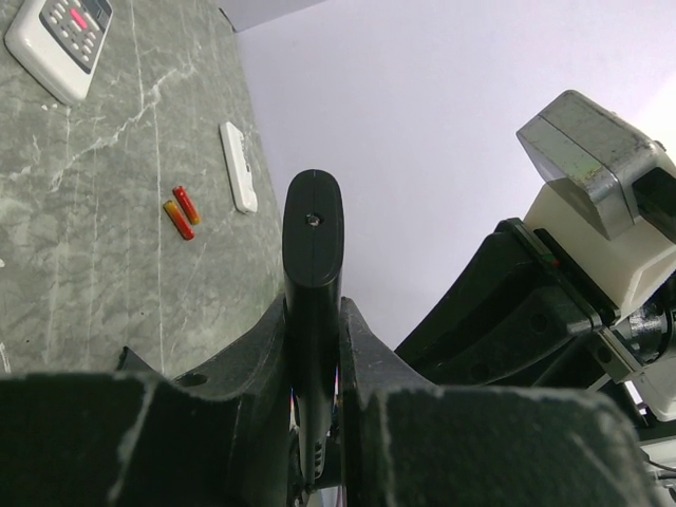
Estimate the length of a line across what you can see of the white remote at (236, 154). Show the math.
Actual size ≈ 13.4 cm
Edges: (229, 121), (248, 212)
Apparent size = √((248 - 229)² + (212 - 121)²) = 93 px
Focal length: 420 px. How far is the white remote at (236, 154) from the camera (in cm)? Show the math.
Distance from the camera = focal length · actual size / apparent size = 420 · 13.4 / 93 = 60.5 cm
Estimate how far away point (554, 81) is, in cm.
76.0
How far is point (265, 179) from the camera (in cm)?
77.1
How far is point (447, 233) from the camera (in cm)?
79.5
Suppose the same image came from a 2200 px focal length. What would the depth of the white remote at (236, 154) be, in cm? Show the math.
Distance from the camera = focal length · actual size / apparent size = 2200 · 13.4 / 93 = 317.0 cm
